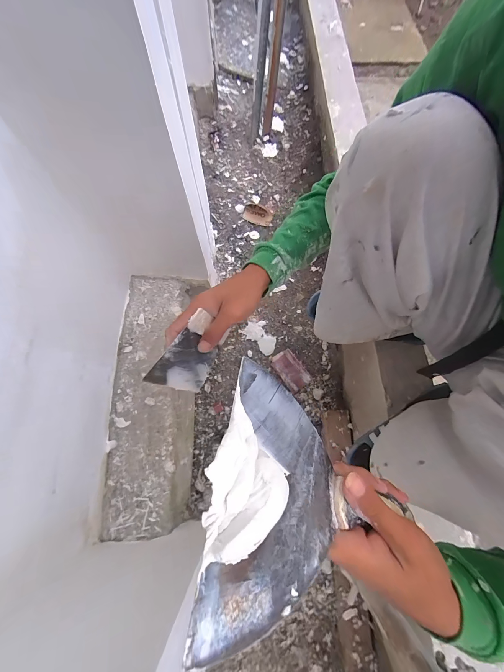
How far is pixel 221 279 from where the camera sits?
2.894 ft

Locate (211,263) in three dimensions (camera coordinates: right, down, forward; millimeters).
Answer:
(-113, -200, 727)

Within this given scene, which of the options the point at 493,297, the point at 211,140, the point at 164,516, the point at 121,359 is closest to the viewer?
the point at 493,297

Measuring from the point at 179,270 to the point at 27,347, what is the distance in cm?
34.9

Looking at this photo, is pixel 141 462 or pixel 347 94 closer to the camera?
pixel 141 462

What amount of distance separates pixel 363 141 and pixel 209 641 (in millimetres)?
324

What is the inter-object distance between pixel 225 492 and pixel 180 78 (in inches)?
25.38

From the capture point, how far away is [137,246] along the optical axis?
52.6cm

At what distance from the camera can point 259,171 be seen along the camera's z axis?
3.302ft

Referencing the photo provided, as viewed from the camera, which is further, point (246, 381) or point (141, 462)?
point (141, 462)

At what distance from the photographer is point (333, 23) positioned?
1007 mm

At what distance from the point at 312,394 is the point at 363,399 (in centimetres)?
18.9

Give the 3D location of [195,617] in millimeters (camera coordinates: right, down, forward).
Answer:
(-25, 124, 116)

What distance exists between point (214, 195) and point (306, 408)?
0.813 meters

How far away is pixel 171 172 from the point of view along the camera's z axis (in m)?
0.451

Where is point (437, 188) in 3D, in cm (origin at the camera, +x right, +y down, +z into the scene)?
(13.3, -10.6, 18.8)

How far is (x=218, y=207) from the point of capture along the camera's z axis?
95.4 centimetres

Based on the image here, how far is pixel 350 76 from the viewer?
2.925 feet

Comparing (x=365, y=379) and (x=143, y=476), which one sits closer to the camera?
(x=143, y=476)

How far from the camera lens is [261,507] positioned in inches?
5.21

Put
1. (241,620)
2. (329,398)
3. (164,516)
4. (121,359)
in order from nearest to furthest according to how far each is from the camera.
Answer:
(241,620), (164,516), (121,359), (329,398)

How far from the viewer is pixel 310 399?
80.6 cm

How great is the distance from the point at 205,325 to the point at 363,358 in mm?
476
